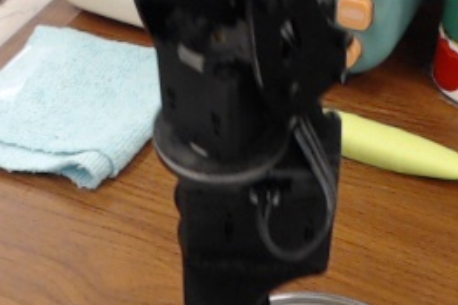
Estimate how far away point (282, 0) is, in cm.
25.4
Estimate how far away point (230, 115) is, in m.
0.283
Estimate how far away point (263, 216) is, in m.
0.317
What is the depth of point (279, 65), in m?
0.270
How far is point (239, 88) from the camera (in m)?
0.276
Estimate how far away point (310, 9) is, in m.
0.267
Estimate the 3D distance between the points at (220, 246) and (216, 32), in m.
0.074
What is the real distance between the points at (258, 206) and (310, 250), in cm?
2.5
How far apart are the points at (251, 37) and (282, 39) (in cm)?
2.8
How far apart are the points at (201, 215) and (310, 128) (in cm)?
4.2
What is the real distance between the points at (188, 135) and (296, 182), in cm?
3.4
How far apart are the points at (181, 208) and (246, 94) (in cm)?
5.1
